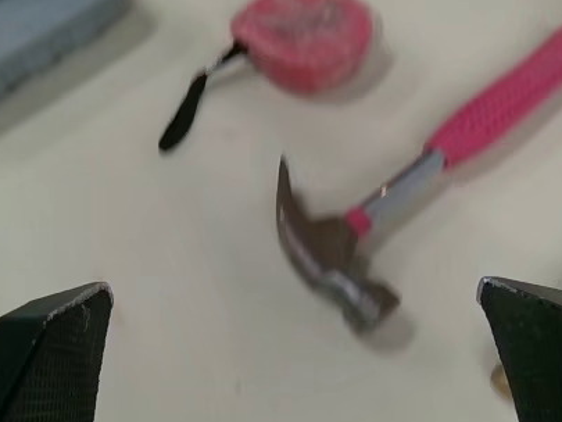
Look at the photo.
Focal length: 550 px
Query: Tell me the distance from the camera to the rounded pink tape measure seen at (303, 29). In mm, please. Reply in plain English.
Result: It's roughly 262 millimetres from the lens.
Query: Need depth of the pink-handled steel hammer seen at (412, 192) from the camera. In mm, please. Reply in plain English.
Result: Close to 225 millimetres.
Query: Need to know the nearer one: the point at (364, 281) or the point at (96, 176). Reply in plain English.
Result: The nearer one is the point at (364, 281).
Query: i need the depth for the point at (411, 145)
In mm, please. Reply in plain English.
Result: Roughly 241 millimetres from the viewpoint.
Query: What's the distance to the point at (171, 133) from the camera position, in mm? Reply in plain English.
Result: Roughly 240 millimetres from the viewpoint.
